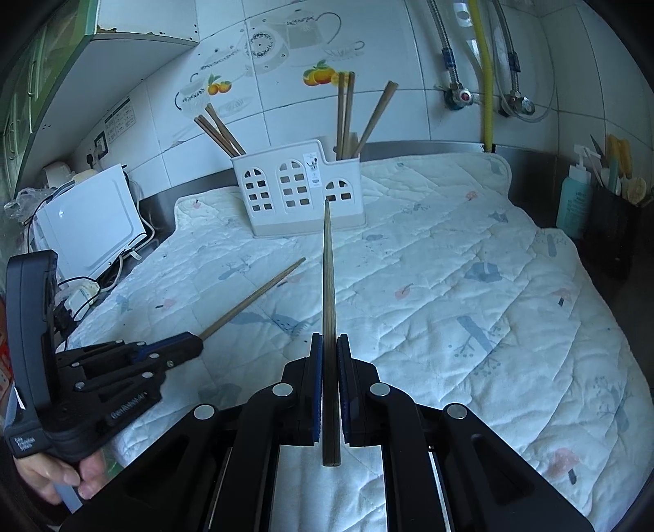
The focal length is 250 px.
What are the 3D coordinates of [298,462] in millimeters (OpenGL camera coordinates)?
(-17, -112, -123)

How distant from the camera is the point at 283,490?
107 millimetres

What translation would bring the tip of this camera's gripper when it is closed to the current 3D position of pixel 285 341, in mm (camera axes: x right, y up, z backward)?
(-36, -18, -83)

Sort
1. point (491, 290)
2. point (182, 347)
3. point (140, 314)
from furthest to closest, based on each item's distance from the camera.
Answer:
point (140, 314), point (491, 290), point (182, 347)

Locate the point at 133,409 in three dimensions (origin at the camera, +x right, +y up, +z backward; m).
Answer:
(-0.099, -0.067, -0.088)

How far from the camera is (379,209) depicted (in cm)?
42.5

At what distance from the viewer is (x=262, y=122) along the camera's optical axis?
451 mm

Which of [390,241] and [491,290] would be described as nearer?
[491,290]

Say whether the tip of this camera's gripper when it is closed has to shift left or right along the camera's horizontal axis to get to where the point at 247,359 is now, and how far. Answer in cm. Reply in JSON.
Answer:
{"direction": "left", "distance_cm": 6.9}

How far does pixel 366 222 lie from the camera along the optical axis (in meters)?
0.39

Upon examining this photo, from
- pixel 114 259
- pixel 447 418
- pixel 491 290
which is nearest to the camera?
pixel 447 418

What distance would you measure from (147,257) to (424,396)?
1.951 ft

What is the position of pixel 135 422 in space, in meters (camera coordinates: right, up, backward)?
(-0.168, -0.127, -0.147)

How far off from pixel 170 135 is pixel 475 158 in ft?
2.35

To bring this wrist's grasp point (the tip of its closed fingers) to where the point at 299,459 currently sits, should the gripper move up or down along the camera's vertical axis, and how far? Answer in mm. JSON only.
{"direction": "down", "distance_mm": 74}

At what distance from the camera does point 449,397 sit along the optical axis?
139 mm

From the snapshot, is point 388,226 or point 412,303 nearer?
point 412,303

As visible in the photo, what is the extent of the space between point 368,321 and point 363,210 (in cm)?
20.9

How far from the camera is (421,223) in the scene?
35.5cm

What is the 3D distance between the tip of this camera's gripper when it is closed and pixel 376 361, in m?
0.07

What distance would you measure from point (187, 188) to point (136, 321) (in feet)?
1.38

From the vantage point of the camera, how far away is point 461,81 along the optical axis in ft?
0.98

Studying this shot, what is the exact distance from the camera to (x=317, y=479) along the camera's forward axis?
112mm

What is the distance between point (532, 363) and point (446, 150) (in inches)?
16.09

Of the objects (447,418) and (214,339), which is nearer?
(447,418)

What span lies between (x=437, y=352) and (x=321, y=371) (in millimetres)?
117

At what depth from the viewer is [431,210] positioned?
39.3cm
